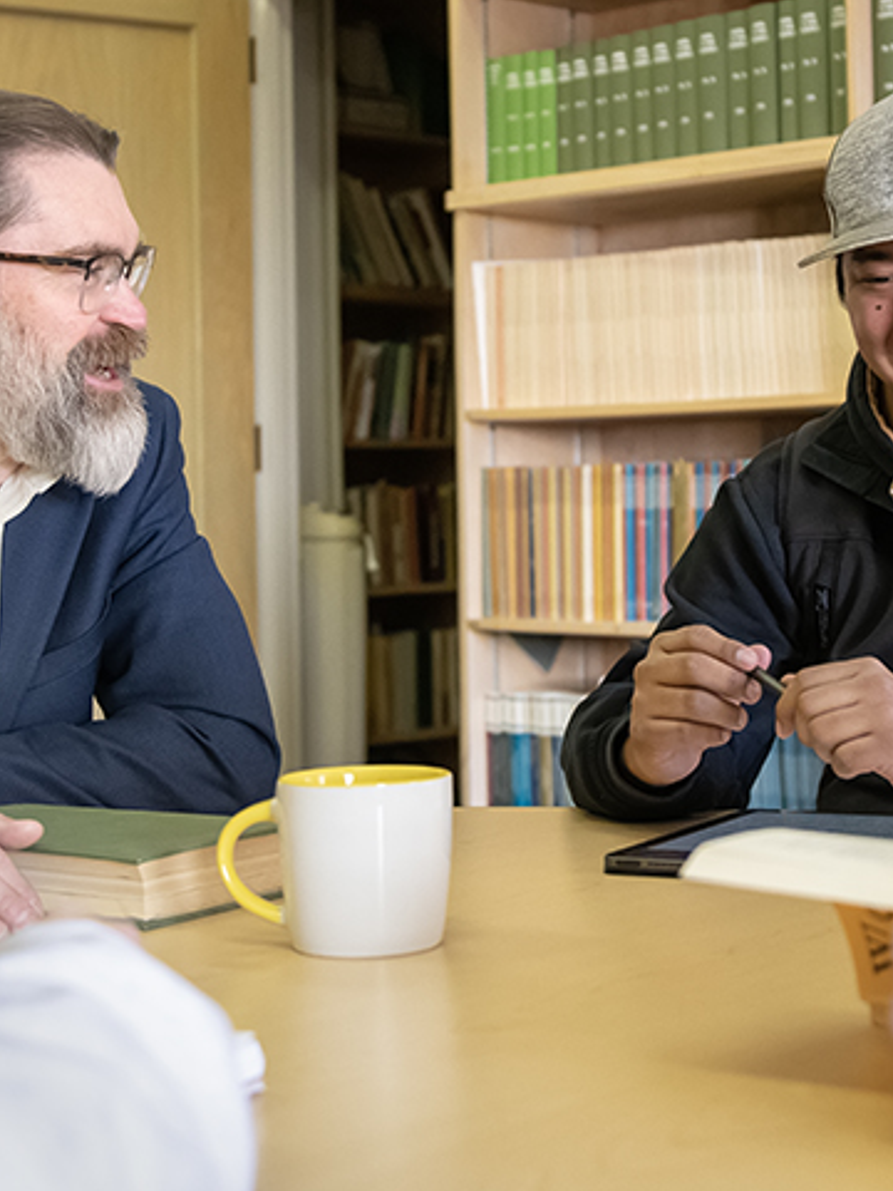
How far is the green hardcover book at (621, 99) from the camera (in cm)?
316.0
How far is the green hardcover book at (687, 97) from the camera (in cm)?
307.8
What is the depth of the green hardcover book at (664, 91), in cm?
310.5
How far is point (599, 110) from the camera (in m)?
3.182
